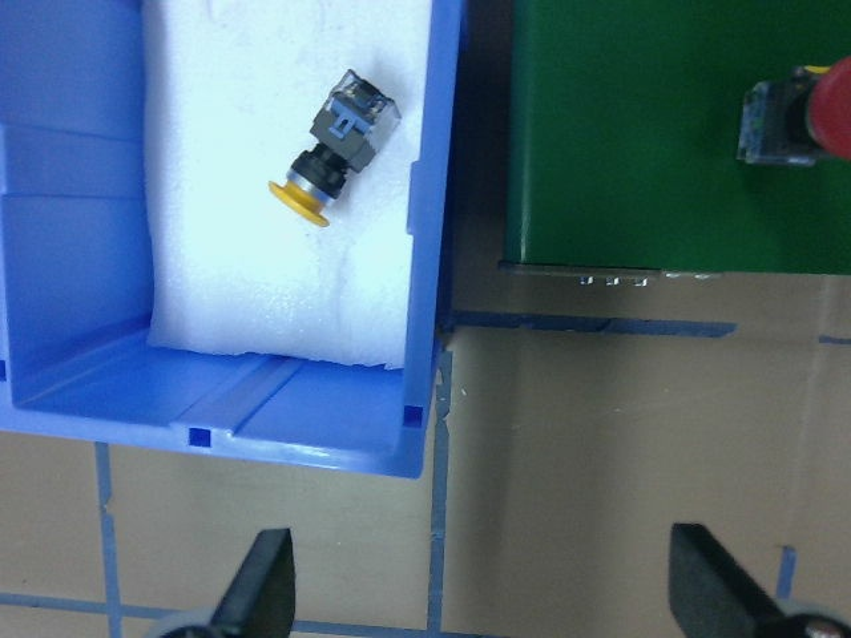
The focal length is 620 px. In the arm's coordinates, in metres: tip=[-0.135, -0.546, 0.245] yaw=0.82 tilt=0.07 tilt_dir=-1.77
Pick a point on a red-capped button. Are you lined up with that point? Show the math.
Red-capped button: at (829, 112)
Spot straight below the gripper: (473, 351)
Gap right in the picture ≈ 0.141 m
Gap up in the picture ≈ 0.123 m
Picture right, in the arm's axes = (cos(yaw), sin(yaw)) = (cos(0.82), sin(0.82)) = (0.682, 0.731)
Picture up, in the arm's axes = (-sin(yaw), cos(yaw)) = (-0.731, 0.682)
Move = gap right * picture right + gap up * picture up = 0.141 * (0.682, 0.731) + 0.123 * (-0.731, 0.682) = (0.006, 0.187) m
New position = tip + move = (-0.135, -0.546) + (0.006, 0.187) = (-0.129, -0.359) m
Length of the move = sqrt(0.006^2 + 0.187^2) = 0.187 m
Lined up (within 0.02 m)? 0.187 >= 0.02, so no
